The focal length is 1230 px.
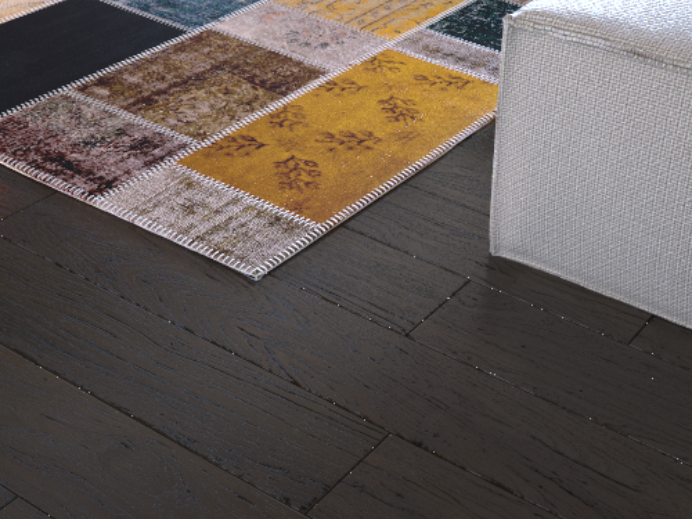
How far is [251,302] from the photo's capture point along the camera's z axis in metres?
1.55

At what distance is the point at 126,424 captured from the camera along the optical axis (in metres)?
1.37

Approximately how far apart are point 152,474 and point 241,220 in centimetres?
48

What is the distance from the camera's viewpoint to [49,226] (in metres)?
1.69

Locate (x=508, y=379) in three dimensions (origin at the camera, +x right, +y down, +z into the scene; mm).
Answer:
(189, 140, 1432)

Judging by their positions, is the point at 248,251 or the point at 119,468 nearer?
the point at 119,468

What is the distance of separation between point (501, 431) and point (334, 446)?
18cm

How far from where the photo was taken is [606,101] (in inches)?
56.1

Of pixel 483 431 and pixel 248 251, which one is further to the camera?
pixel 248 251

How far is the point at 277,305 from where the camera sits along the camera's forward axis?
1.55 meters

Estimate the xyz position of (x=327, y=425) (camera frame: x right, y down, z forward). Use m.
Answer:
(-0.02, 0.18, 1.37)

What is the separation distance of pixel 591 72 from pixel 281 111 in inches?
26.4

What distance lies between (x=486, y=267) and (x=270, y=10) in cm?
91

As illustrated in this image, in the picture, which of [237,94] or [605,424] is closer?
[605,424]

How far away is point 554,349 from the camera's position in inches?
58.3

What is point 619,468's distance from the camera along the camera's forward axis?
1.31 meters

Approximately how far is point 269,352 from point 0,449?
317 millimetres

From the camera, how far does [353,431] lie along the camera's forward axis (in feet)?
4.46

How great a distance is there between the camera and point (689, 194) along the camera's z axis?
1397mm

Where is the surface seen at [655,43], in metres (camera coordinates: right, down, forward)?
(0.36, -0.25, 1.38)

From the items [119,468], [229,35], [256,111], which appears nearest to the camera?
[119,468]

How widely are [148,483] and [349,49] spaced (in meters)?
1.09

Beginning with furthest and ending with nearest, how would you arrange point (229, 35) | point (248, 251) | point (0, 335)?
1. point (229, 35)
2. point (248, 251)
3. point (0, 335)
